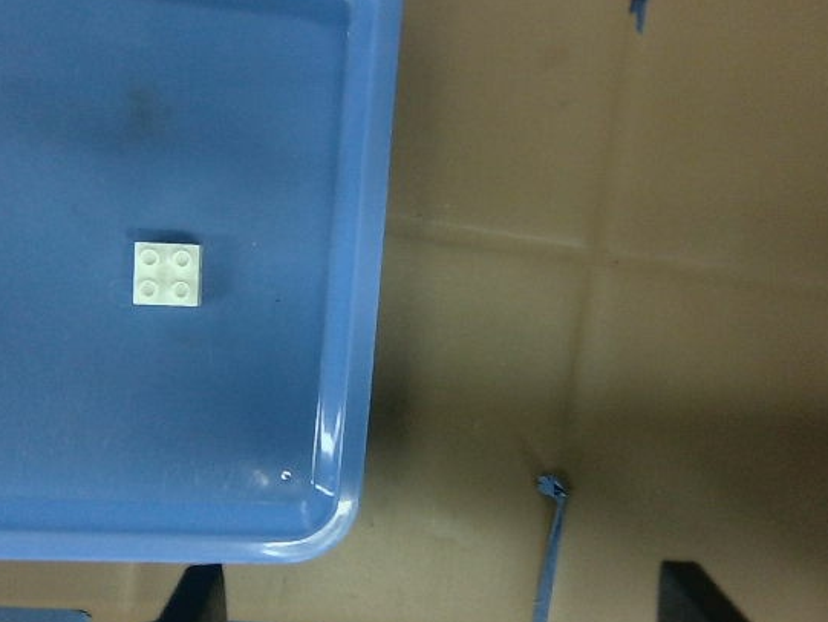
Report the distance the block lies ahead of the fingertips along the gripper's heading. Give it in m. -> About 0.233 metres
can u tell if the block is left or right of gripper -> Left
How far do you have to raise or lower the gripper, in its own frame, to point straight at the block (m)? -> 0.058 metres up
